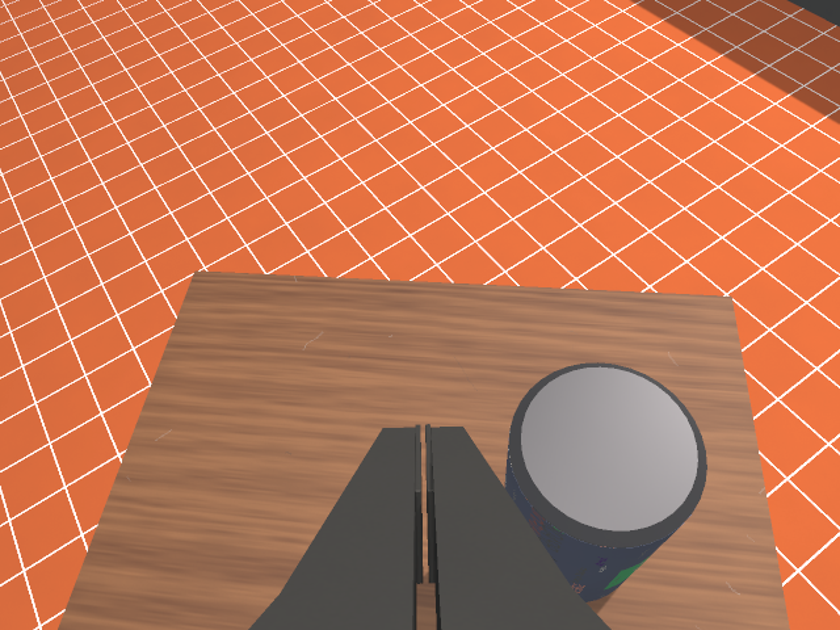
[request] right shift needed to reach the can near (603, 470)?
[reply] Yes
[request] how far do my fingers have to go to hit the spot at pixel (255, 204), each way
Use centimetres. Reply in plain English.
[reply] To touch the spot at pixel (255, 204), the robot must shift its gripper 11.9 centimeters to the left, 1.9 centimeters up and 35.3 centimeters forward.
[request] Which way is the spot at pixel (524, 386), left or right of the gripper jaws? Reply in plain English.
[reply] For alignment with the spot at pixel (524, 386), the direction of travel is right.
[request] From the wrist camera, does the spot at pixel (272, 268) show up left or right of the gripper? Reply in plain English.
[reply] In this image, the spot at pixel (272, 268) sits on the gripper's left.
[request] gripper pushed 20 centimeters where it points... still short of the can near (603, 470)?
[reply] No
[request] How far ahead, along the approach direction, is the spot at pixel (272, 268) from the gripper fingers in centimetres? Reply in plain English.
[reply] Projected onto the approach axis, the distance from the fingertips to the spot at pixel (272, 268) comes to 30.8 centimeters.
